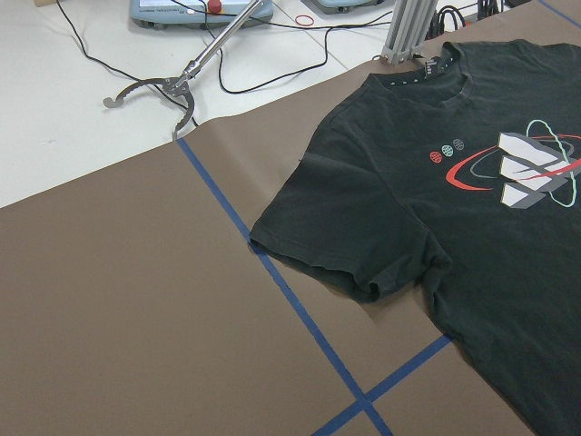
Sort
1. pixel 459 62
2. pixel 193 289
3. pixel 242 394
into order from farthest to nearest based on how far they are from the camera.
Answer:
pixel 459 62
pixel 193 289
pixel 242 394

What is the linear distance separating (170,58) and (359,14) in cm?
44.9

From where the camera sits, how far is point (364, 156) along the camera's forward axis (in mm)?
573

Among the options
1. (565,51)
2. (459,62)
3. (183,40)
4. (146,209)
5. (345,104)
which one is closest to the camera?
(146,209)

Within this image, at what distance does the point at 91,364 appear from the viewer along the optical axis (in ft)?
1.342

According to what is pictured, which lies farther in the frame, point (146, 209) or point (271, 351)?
point (146, 209)

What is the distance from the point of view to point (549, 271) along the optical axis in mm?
499

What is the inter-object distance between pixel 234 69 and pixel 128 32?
0.250 meters

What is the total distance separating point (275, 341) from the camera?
0.432 metres

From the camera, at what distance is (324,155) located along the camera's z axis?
1.883 feet

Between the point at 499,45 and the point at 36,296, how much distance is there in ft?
2.659

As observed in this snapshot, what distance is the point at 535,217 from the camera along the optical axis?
542 mm

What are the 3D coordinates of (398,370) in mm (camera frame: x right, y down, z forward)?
(107, 150, 424)

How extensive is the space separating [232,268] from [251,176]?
136 millimetres

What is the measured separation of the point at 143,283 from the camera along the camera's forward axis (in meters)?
0.459

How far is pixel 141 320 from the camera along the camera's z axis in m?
0.437

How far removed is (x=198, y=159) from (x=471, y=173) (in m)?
0.370

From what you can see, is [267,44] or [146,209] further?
[267,44]

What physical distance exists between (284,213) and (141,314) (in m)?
0.197

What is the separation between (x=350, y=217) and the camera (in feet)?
1.695

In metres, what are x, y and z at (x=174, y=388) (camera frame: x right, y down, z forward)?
(-0.111, 0.160, 0.402)

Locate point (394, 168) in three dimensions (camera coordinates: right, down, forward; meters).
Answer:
(0.139, -0.070, 0.568)
